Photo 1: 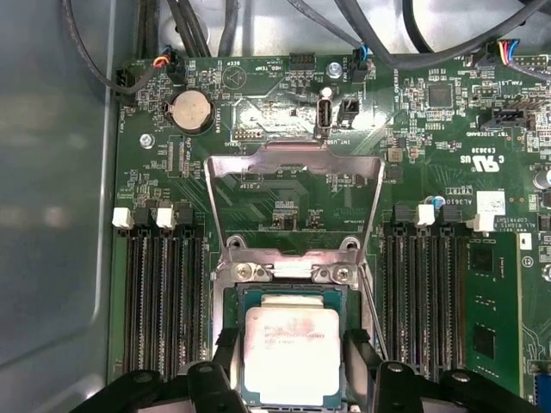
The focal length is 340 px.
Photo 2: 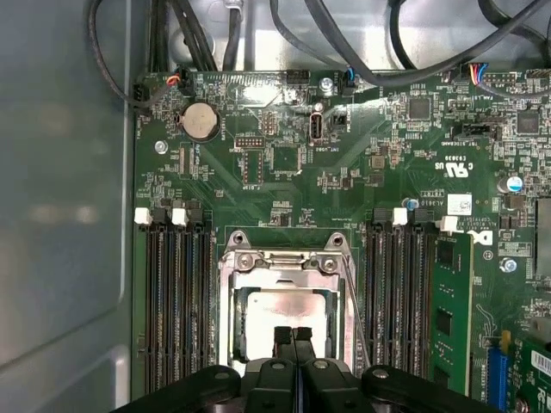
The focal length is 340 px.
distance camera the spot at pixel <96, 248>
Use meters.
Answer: 0.168 m
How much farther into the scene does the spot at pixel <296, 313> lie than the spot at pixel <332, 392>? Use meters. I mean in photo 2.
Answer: 0.090 m
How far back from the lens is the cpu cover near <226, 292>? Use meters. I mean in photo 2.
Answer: 0.193 m
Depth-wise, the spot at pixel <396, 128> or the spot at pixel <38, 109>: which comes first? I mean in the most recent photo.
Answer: The spot at pixel <38, 109>
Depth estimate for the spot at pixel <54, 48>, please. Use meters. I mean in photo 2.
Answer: 0.136 m
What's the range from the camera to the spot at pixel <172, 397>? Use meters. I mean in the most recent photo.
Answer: 0.094 m
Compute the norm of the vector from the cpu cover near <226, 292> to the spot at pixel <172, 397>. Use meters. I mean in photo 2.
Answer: 0.099 m
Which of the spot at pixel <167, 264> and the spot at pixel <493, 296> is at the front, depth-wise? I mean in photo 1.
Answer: The spot at pixel <493, 296>
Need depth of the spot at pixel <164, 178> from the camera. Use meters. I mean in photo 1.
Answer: 0.171 m
